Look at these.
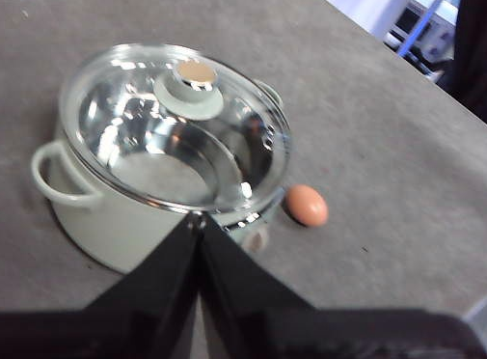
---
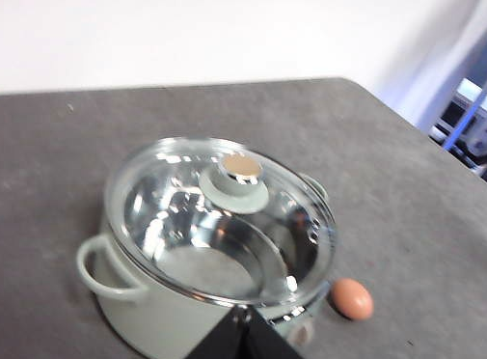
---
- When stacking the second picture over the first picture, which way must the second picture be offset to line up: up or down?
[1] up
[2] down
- 1
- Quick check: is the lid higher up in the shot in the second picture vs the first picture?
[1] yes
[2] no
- 2
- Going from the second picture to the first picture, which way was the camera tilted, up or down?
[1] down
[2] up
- 1
